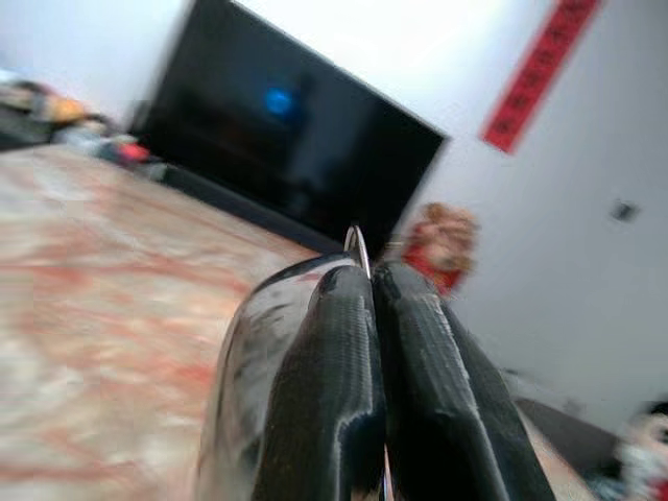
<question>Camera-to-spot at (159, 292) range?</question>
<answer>Seen from the camera, the spot at (159, 292) lies at a depth of 48.0 cm.</answer>
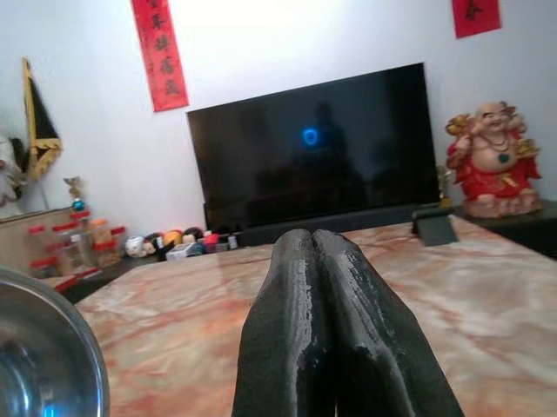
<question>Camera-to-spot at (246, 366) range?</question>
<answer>Seen from the camera, the spot at (246, 366) lies at a depth of 6.1 cm.</answer>
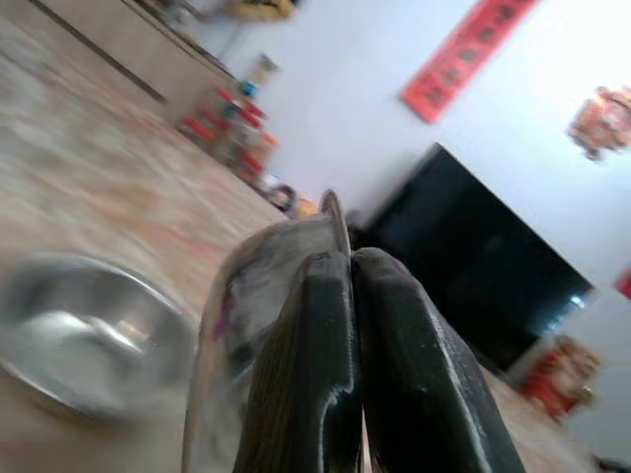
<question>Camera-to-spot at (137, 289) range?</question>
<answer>Seen from the camera, the spot at (137, 289) lies at a depth of 28.7 cm.</answer>
